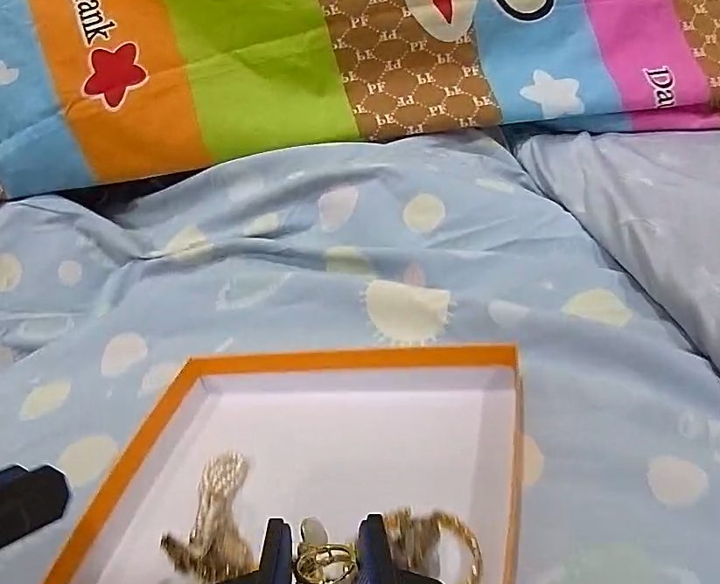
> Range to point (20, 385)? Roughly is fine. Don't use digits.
Four hundred twenty-six millimetres.
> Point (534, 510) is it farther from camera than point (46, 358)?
No.
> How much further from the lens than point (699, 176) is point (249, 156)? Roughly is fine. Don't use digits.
One hundred five millimetres.
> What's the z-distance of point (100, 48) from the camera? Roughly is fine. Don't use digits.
Four hundred seventy-two millimetres.
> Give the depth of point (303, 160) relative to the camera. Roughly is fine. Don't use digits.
Five hundred three millimetres.
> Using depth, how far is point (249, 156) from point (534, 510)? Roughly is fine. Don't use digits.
Four hundred twenty-seven millimetres.
